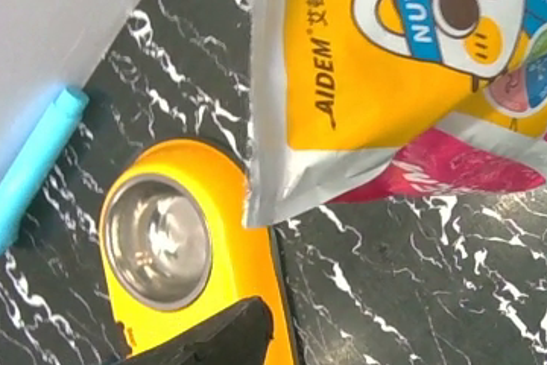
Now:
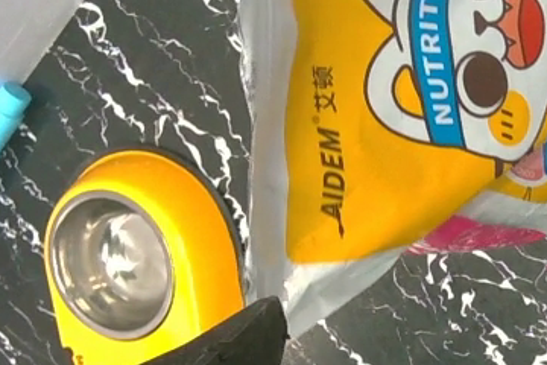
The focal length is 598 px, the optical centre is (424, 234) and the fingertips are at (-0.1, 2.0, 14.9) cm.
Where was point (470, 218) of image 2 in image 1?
[459, 139]
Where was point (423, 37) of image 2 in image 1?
out of view
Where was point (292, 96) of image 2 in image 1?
[288, 12]
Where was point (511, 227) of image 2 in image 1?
[503, 158]
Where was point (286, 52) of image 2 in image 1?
out of view
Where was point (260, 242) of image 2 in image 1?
[262, 137]
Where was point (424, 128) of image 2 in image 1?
[405, 44]
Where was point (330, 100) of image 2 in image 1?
[321, 16]
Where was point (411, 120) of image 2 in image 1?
[392, 37]
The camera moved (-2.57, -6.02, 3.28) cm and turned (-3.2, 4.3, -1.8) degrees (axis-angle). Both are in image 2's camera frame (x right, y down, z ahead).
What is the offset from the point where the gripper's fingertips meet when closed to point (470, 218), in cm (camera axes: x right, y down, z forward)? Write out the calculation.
Same point in image 1: (459, 139)
Lens distortion: small
Without the rotation = (459, 139) rotated by (3.2, -4.3, 1.8) degrees = (418, 105)
Shift in y = 105 - 218 = -113 px
Pixels from centre = 105 - 234 = -129 px
Depth = (focal length * move down - pixels from centre * move ahead) / shift = (598 * (-6.02) - (-129) * 3.28) / (-113) = (-3599.96 - (-423.12)) / (-113) = -3176.84 / (-113) = 28.1 cm
Right of the camera = (x - centre x) * depth / focal length = (470 - 424) * 28.1 / 598 = 2.2 cm
Down from the camera = (y - centre y) * depth / focal length = (218 - 234) * 28.1 / 598 = -0.8 cm
From the fingertips = (right, down, depth) - fingertips = (2.2, -0.8, 28.1) - (-0.1, 2.0, 14.9) = (2.3, -2.8, 13.2) cm
Is that point where the fingertips would close? no
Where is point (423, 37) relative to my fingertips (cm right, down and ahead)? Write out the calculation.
Same point in image 1: out of view, so can't triangulate
Depth by eye ~ 22.8 cm
Right of the camera = (x - centre x) * depth / focal length = (423 - 424) * 22.8 / 598 = 0.0 cm
Down from the camera = (y - centre y) * depth / focal length = (37 - 234) * 22.8 / 598 = -7.5 cm
From the fingertips = (right, down, depth) - fingertips = (0.0, -7.5, 22.8) - (-0.1, 2.0, 14.9) = (0.1, -9.5, 7.9) cm
Is that point where the fingertips would close? no
